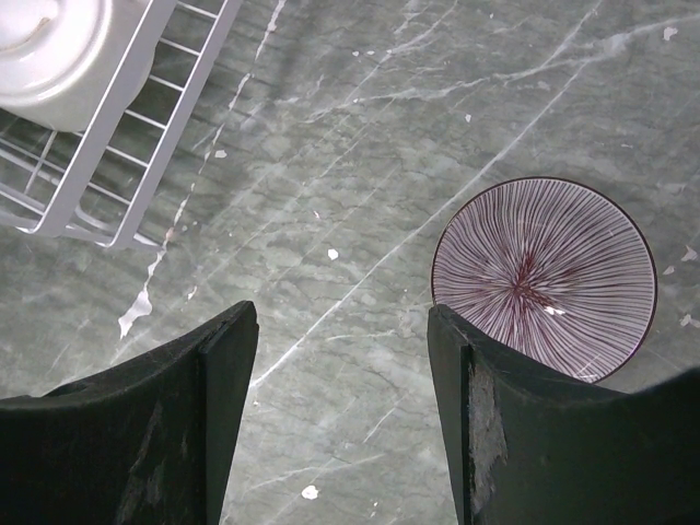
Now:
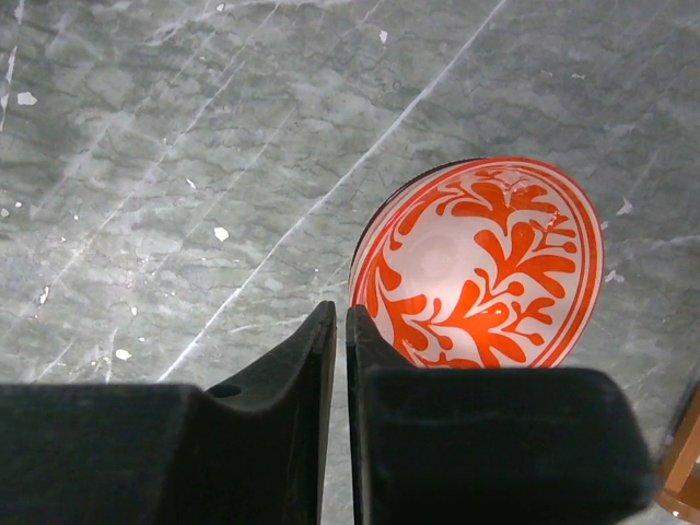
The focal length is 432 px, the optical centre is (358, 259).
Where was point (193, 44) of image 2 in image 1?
[334, 122]
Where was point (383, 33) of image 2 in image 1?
[467, 115]
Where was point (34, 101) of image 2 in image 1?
[225, 155]
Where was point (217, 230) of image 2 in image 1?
[330, 251]
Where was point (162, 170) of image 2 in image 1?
[298, 203]
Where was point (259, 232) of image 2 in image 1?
[362, 255]
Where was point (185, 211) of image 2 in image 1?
[308, 235]
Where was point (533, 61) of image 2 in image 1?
[586, 135]
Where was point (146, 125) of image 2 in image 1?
[292, 172]
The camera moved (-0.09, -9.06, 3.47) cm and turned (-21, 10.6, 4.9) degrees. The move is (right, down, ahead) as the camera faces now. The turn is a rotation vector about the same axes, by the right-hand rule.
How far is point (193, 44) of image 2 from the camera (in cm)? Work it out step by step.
Match in image 1: (334, 122)
Lens distortion: small
Corrected for the turn = (334, 122) rotated by (21, -10.6, -4.9) degrees = (213, -88)
Shift in y = -88 - 44 = -132 px
Pixels from centre = -88 - 259 = -347 px
Depth = (focal length · move down - pixels from centre · move ahead) / shift = (432 · (-9.06) - (-347) · 3.47) / (-132) = (-3913.92 - (-1204.09)) / (-132) = -2709.83 / (-132) = 20.5 cm
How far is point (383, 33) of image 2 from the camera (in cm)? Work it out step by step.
Match in image 1: (467, 115)
Lens distortion: small
Corrected for the turn = (467, 115) rotated by (21, -10.6, -4.9) degrees = (376, -96)
Shift in y = -96 - 33 = -129 px
Pixels from centre = -96 - 259 = -355 px
Depth = (focal length · move down - pixels from centre · move ahead) / shift = (432 · (-9.06) - (-355) · 3.47) / (-129) = (-3913.92 - (-1231.85)) / (-129) = -2682.07 / (-129) = 20.8 cm
